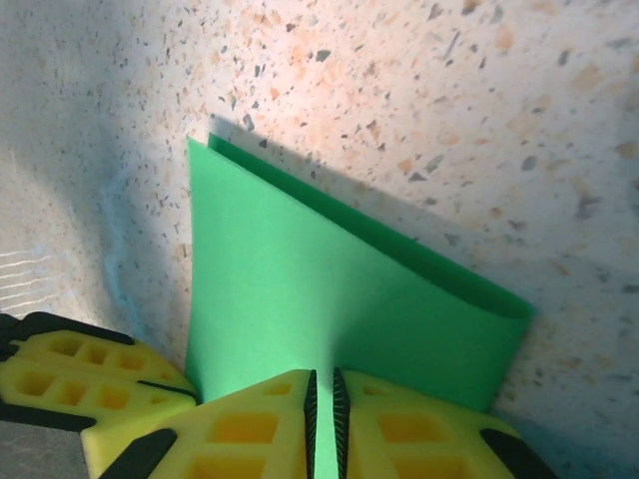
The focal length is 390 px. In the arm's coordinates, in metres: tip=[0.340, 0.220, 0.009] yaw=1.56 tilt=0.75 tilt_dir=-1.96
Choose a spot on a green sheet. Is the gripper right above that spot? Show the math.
Green sheet: at (305, 283)
Where the gripper would land: (336, 381)
Error right in the image ≈ -0.009 m
Error up in the image ≈ 0.024 m
Image right, in the arm's axes = (cos(yaw), sin(yaw)) = (cos(1.56), sin(1.56)) = (0.011, 1.000)
Image up, in the arm's axes = (-sin(yaw), cos(yaw)) = (-1.000, 0.011)
Move = error right * image right + error up * image up = -0.009 * (0.011, 1.000) + 0.024 * (-1.000, 0.011) = (-0.024, -0.009) m
Target = tip + move = (0.340, 0.220) + (-0.024, -0.009) = (0.316, 0.211) m
Distance to move = sqrt((-0.024)^2 + (-0.009)^2) = 0.026 m
Lined up (within 0.02 m)? 0.026 >= 0.02, so no
